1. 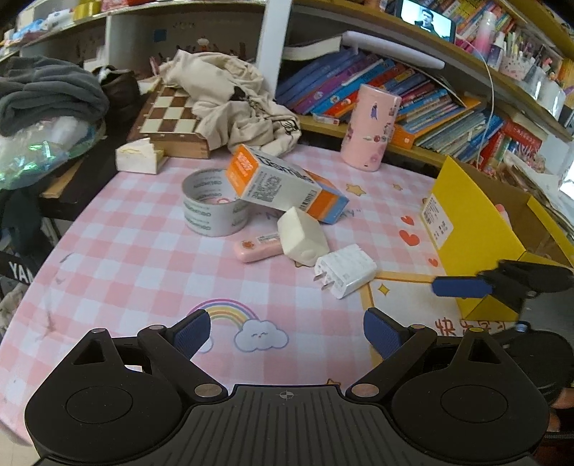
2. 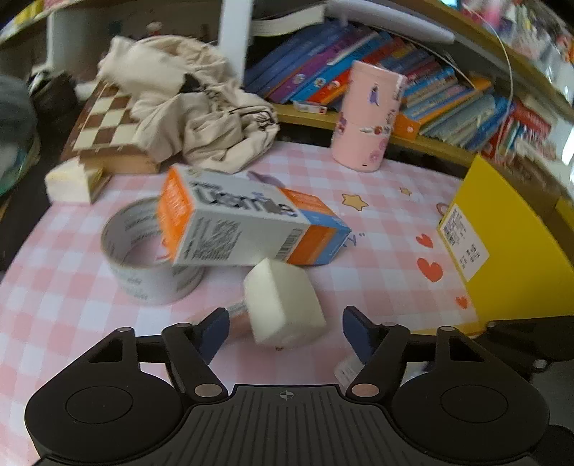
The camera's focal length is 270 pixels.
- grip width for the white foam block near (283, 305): 4.8 cm
